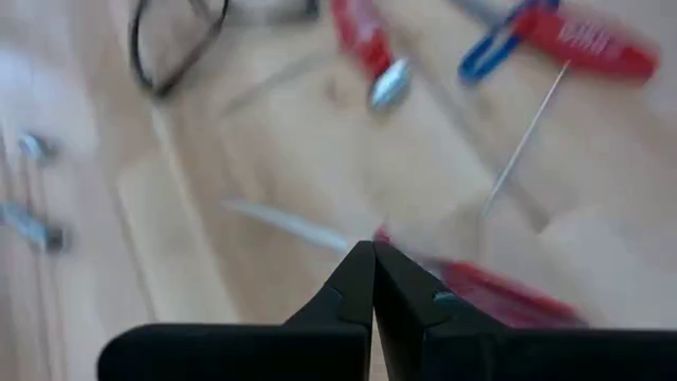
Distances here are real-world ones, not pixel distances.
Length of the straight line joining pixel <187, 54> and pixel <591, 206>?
29.1 cm

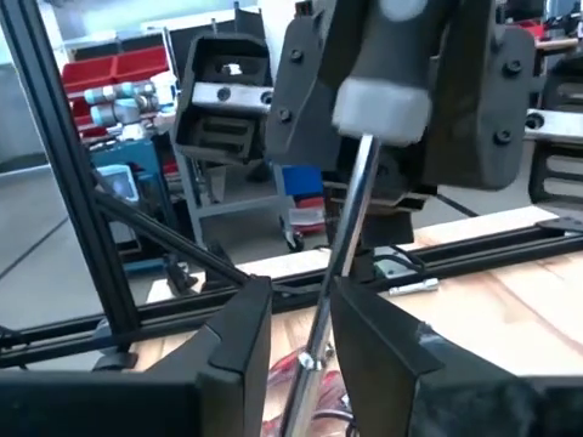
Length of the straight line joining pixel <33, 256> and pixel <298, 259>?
325.4 cm

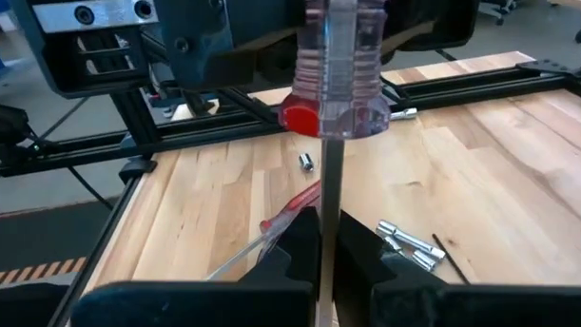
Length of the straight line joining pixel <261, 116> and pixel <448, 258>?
34.9 cm

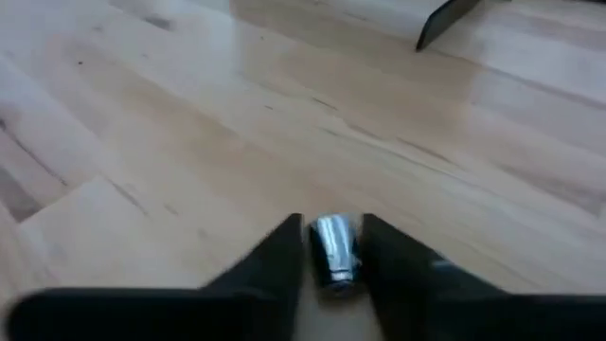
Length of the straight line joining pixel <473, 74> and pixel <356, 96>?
5.8 cm

